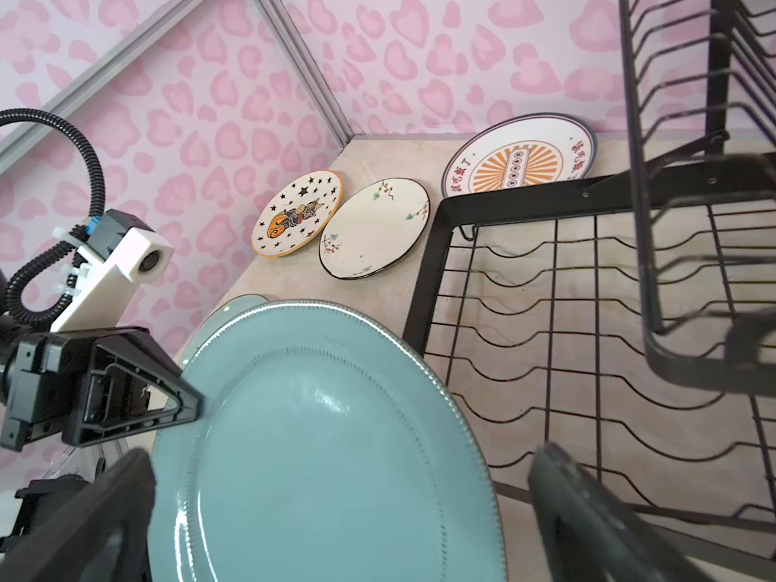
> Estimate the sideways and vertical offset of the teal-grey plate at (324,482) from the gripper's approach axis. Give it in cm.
Move 1cm to the left and 13cm down.
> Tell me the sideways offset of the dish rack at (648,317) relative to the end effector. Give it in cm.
From here, 10cm to the right.
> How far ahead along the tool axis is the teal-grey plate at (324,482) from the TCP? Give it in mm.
About 82mm, forward only.
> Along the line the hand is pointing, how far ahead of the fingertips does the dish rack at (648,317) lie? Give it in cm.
That'd be 4cm.
